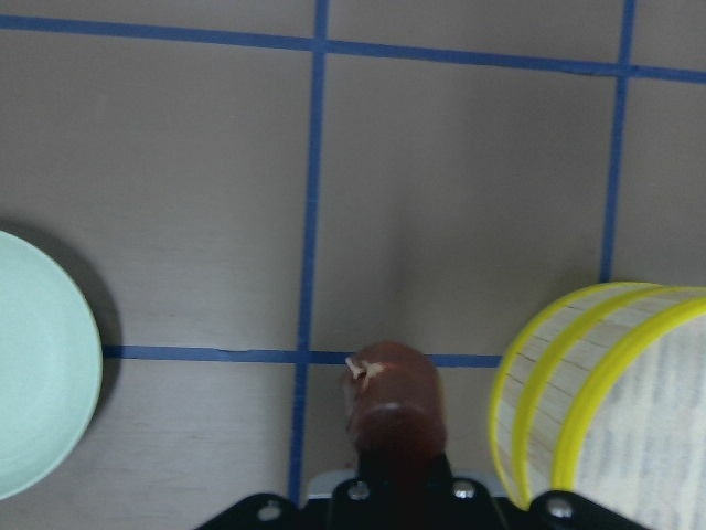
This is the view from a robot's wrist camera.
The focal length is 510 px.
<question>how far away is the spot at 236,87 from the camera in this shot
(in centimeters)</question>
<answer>38.8 centimeters.</answer>
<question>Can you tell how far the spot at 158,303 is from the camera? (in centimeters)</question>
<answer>38.9 centimeters.</answer>
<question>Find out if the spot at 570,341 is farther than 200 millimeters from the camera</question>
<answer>Yep.</answer>
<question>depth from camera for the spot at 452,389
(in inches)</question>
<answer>16.2 inches.</answer>
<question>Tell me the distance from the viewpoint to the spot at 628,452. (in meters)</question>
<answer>0.331 meters.</answer>
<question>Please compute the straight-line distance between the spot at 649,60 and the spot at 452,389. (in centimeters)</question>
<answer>31.3 centimeters.</answer>
